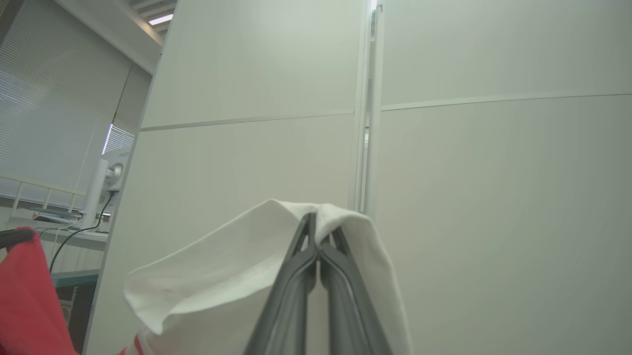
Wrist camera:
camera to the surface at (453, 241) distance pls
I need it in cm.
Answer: 56.3 cm.
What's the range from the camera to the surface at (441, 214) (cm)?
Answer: 57.5 cm from the camera.
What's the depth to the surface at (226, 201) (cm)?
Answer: Its depth is about 78.8 cm.
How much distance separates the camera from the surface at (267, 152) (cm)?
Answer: Around 77.5 cm.
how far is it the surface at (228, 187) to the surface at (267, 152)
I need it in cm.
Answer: Approximately 17.0 cm.
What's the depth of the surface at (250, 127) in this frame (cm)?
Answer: Around 81.9 cm.
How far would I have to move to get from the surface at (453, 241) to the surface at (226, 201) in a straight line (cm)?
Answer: Around 65.4 cm.
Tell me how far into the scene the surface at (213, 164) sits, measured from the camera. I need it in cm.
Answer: That's 82.3 cm.
